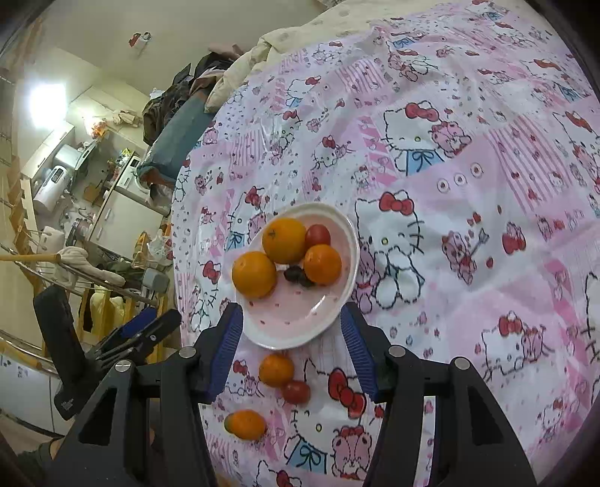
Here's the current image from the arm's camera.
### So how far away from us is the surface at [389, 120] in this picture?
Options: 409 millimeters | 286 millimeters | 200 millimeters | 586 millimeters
286 millimeters

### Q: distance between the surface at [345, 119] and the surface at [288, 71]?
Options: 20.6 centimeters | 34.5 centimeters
34.5 centimeters

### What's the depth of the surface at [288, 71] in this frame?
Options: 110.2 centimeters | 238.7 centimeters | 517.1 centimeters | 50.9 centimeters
50.9 centimeters

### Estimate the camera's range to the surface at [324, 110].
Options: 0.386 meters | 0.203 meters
0.386 meters

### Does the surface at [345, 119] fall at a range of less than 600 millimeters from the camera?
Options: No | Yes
Yes

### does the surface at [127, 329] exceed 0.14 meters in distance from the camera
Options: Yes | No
Yes

